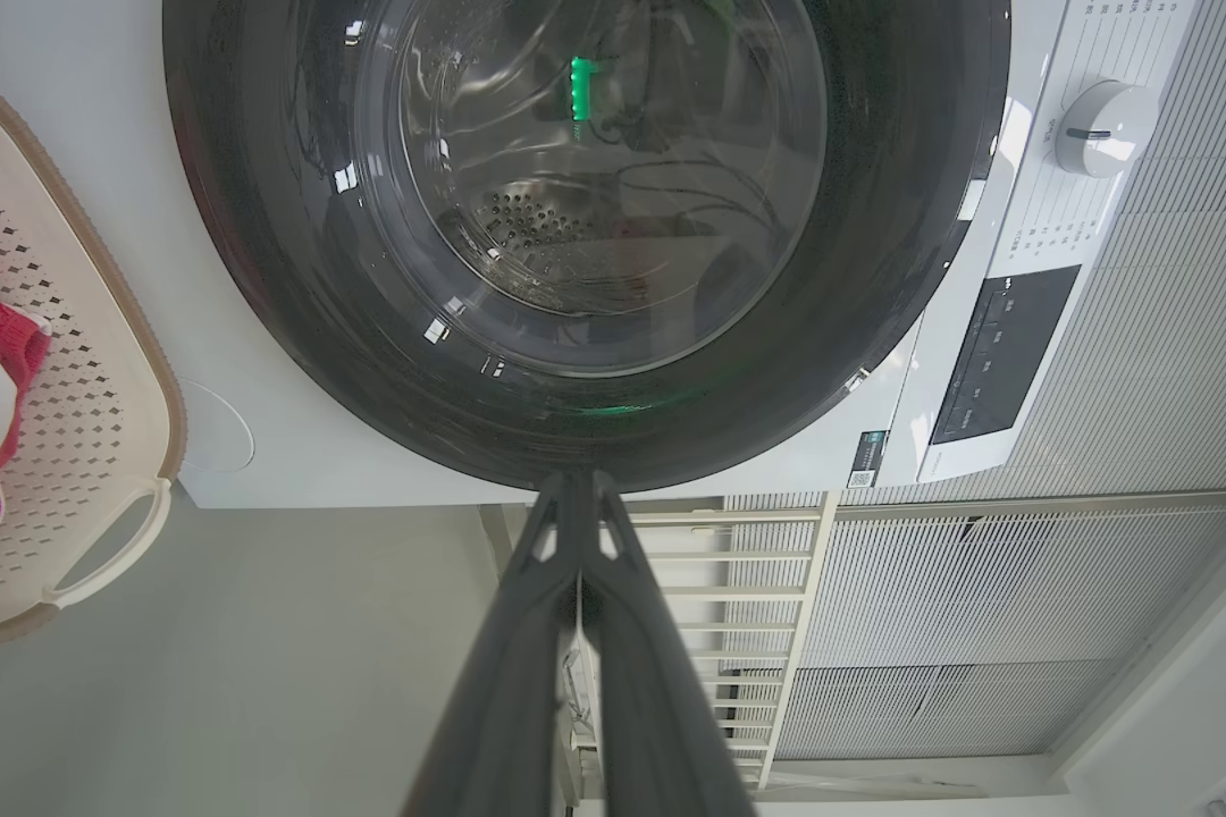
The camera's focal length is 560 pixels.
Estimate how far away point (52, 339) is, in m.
0.355
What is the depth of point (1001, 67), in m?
0.255
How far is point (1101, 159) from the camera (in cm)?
31.9
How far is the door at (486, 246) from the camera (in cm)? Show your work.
Physical size ≈ 43.7 cm
Opposite edges: (215, 246), (957, 246)
Size in pixels = 957 - 215 = 742 px
Distance from the camera = focal length * physical size / size in pixels = 560 * 43.7 / 742 = 33.0 cm
